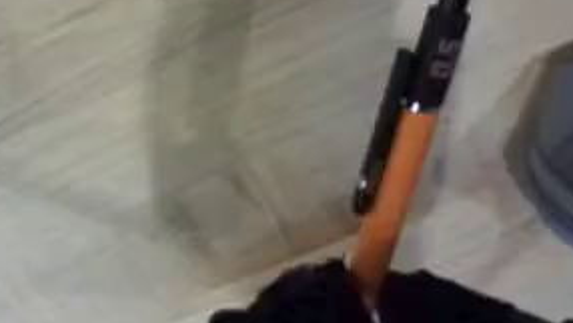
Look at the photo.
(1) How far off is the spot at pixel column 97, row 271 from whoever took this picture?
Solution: 0.279m
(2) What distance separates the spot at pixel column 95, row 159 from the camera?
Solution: 0.260m
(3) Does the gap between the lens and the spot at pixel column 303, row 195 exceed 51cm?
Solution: nope
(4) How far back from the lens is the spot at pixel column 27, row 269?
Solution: 0.274m
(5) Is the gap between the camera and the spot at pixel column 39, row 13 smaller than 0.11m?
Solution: nope
